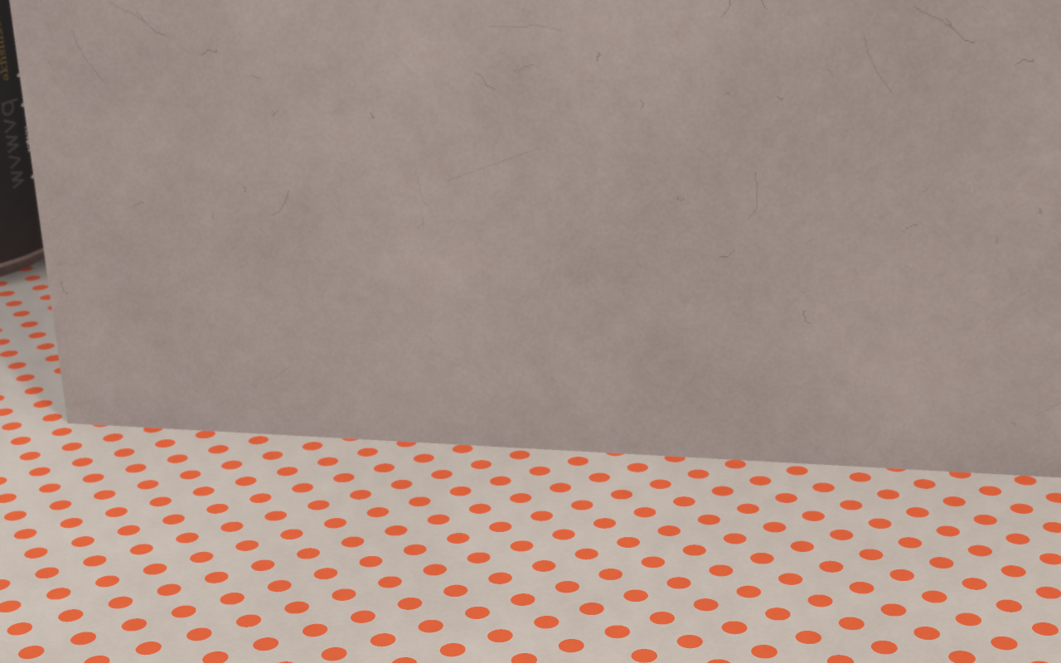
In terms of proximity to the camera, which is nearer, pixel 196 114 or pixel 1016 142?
pixel 1016 142

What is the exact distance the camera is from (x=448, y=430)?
0.354 metres

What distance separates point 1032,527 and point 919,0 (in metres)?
0.095

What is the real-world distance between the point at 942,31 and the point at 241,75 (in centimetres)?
12.9

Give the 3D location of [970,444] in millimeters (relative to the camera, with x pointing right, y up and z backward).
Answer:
(82, -21, -334)

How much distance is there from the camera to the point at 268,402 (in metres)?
0.360

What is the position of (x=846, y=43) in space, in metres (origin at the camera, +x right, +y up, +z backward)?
(0.055, 0.050, -0.311)

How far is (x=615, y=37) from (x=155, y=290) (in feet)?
0.351

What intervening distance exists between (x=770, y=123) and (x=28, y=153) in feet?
0.718

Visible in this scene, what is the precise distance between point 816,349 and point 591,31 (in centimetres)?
7.3

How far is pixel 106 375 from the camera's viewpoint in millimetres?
365

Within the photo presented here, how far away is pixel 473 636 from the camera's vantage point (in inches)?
11.26

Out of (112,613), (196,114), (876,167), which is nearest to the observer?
(112,613)

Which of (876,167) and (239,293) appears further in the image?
(239,293)

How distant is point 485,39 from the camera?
323 millimetres

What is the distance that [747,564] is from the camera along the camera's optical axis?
1.001ft

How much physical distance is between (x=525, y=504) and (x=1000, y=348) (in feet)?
0.301

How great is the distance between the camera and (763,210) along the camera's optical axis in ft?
1.066

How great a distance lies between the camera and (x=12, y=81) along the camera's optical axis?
0.446 metres

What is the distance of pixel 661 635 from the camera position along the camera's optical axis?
0.934 feet

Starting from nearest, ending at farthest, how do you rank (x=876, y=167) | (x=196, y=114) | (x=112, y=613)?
(x=112, y=613)
(x=876, y=167)
(x=196, y=114)

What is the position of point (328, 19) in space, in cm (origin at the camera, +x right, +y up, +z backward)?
(-3.7, 5.8, -32.8)
